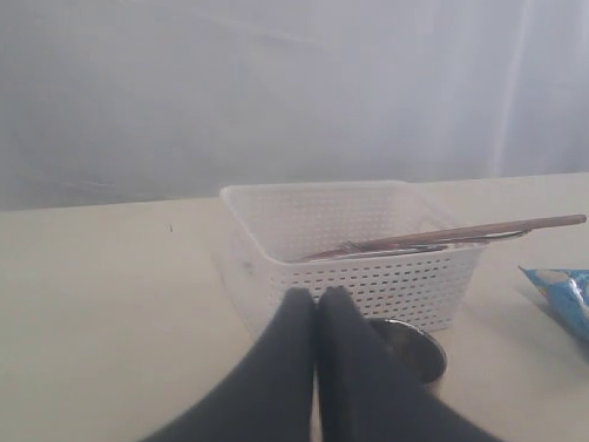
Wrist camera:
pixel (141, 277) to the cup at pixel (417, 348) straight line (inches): 11.4
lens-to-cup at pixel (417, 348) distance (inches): 15.1
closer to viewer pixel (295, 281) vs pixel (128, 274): pixel (295, 281)
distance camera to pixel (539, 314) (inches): 23.4
